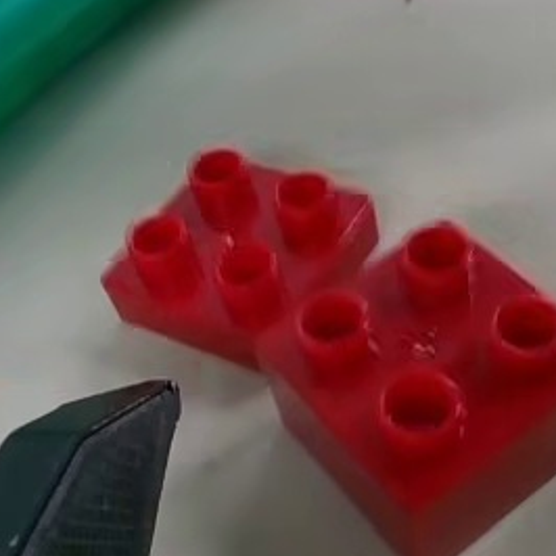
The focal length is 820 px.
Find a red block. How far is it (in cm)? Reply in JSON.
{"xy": [439, 387], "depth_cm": 9.5}
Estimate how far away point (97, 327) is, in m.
0.143
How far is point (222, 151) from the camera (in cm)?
13.7
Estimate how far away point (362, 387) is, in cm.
10.3
